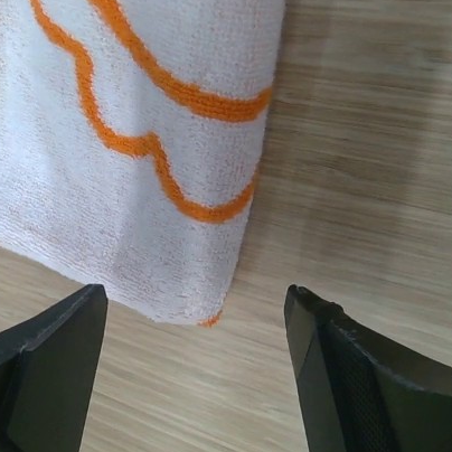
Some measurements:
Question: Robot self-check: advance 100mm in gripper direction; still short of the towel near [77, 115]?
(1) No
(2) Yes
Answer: 1

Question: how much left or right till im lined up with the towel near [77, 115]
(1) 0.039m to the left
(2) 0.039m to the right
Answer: 1

